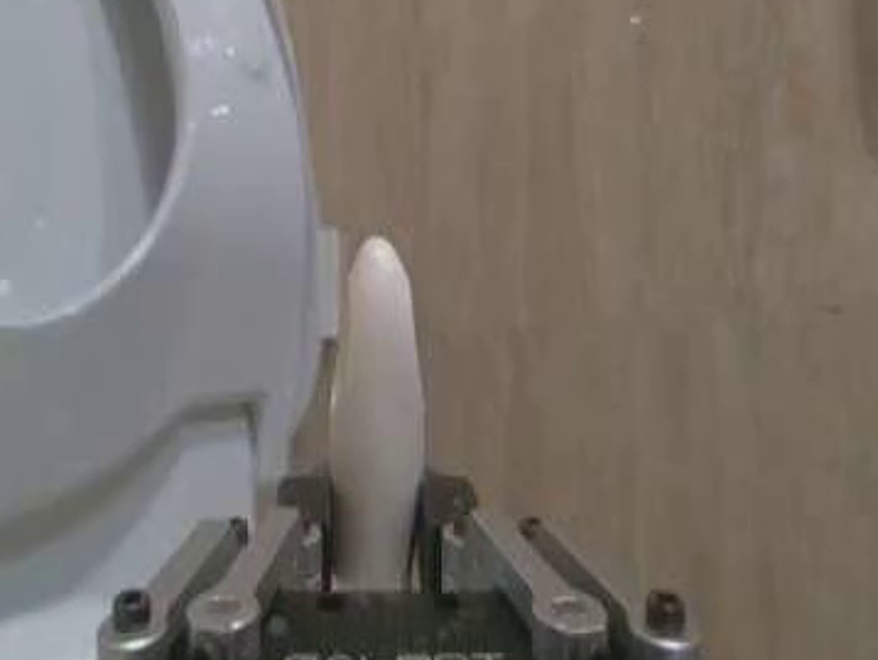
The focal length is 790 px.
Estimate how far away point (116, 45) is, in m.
0.467
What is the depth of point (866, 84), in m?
0.554
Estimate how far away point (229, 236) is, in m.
0.447
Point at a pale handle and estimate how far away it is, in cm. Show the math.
Location: (376, 410)
Edge pixels: (329, 413), (425, 413)
Size in the image = 425 − 329 = 96 px
Real size ≈ 2.4 cm
Depth = focal length × real size / size in the image = 790 × 2.4 / 96 = 19.8 cm
